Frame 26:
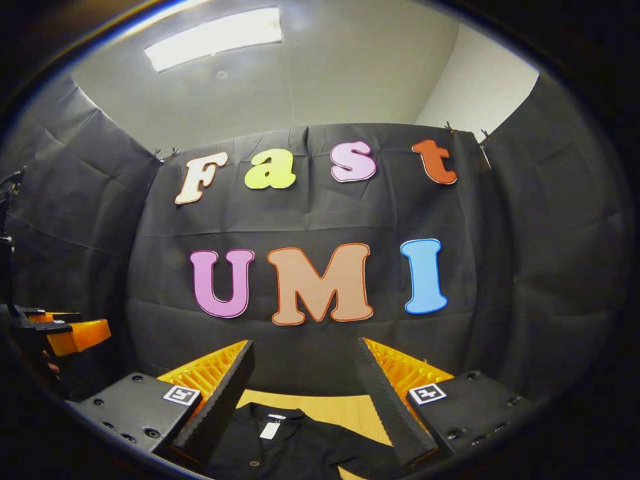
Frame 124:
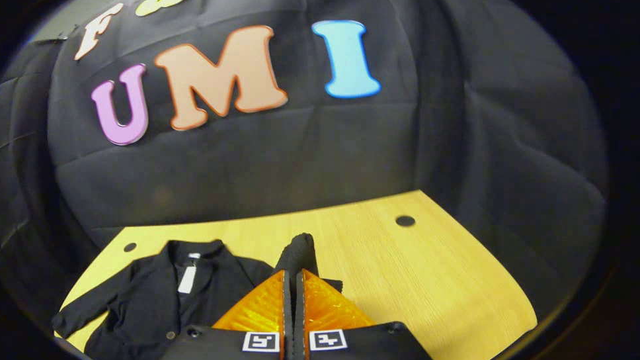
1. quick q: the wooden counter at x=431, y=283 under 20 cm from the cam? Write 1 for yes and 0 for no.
0
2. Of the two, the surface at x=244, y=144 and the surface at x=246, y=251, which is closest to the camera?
surface at x=246, y=251
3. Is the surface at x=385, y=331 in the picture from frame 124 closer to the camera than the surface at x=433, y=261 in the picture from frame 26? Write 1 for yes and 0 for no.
1
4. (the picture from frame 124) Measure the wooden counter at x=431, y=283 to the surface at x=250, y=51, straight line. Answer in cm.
73.6
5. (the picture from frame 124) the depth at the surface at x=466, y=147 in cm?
69.3
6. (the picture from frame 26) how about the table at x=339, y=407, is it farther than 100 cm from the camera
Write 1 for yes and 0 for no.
0
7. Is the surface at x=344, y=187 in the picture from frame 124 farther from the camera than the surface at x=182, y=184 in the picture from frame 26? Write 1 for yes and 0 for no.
0
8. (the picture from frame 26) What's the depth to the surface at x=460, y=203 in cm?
74.8
